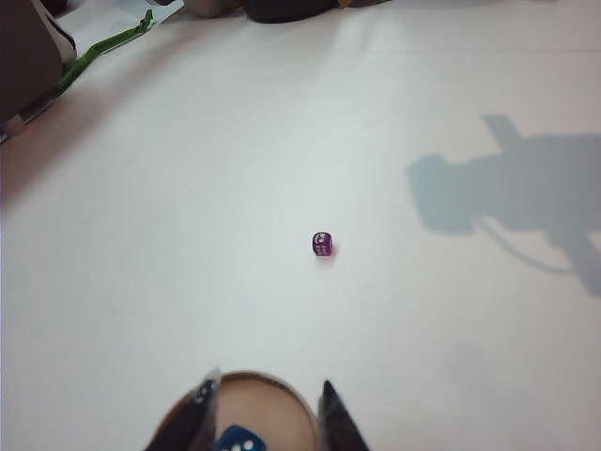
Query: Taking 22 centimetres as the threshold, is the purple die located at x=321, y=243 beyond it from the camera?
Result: yes
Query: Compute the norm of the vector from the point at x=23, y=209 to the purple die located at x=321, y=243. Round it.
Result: It comes to 28 centimetres.
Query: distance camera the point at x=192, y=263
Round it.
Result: 30 centimetres or so.
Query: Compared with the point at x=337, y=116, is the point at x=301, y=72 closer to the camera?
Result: no
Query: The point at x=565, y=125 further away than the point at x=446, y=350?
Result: yes
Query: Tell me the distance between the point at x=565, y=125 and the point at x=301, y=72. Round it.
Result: Around 27 centimetres, point to point.
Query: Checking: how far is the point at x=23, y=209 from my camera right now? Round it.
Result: The depth is 38 centimetres.
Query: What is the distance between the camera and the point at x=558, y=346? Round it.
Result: Its depth is about 22 centimetres.
